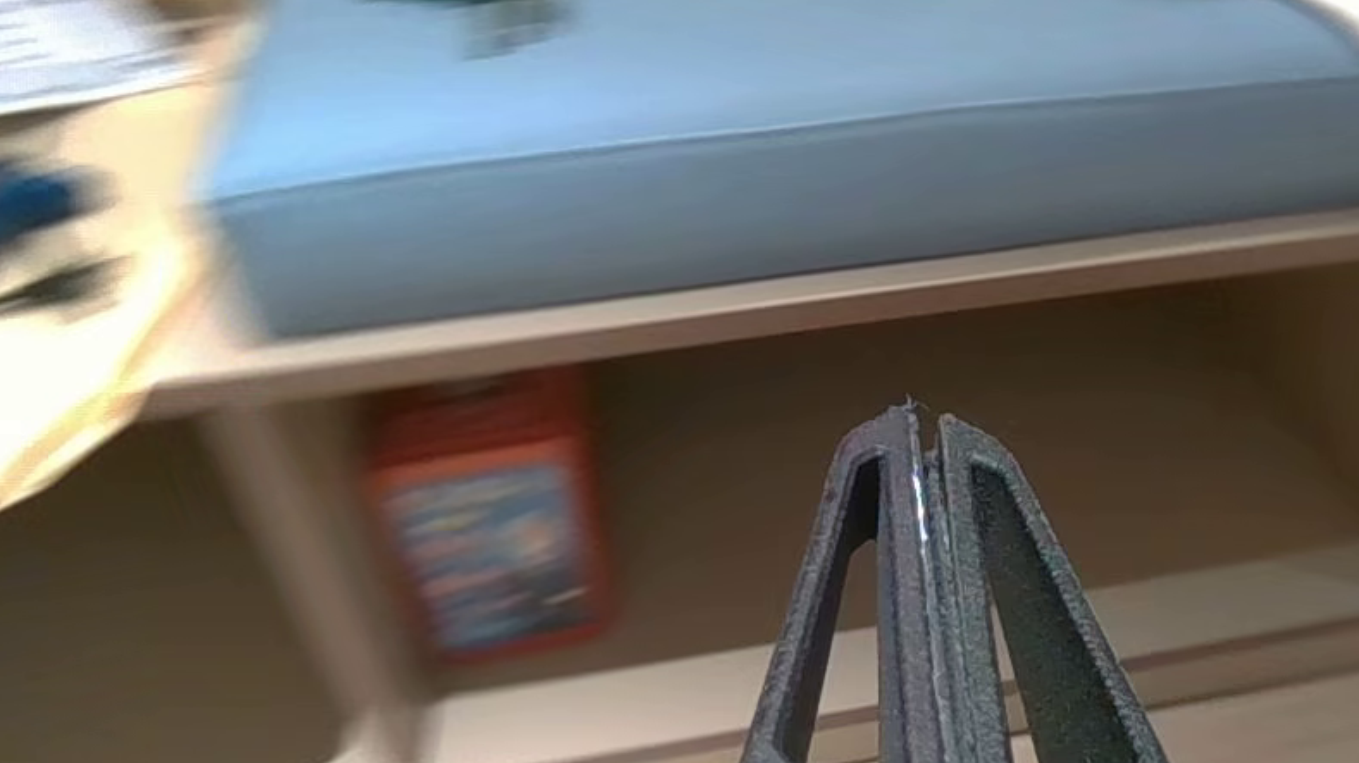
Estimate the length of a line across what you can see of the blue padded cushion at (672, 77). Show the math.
Real span ≈ 55.6 cm
Endpoints: (224, 133), (1292, 2)
Apparent span = √((1292 − 224)² + (133 − 2)²) = 1076 px
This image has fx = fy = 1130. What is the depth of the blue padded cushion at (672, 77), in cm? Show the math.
Distance from the camera = focal length × real span ÷ apparent span = 1130 × 55.6 ÷ 1076 = 58.4 cm
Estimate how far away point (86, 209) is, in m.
0.634
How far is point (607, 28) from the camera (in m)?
0.595
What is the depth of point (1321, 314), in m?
0.963
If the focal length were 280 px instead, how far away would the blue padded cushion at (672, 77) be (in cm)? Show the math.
Distance from the camera = focal length × real span ÷ apparent span = 280 × 55.6 ÷ 1076 = 14.5 cm
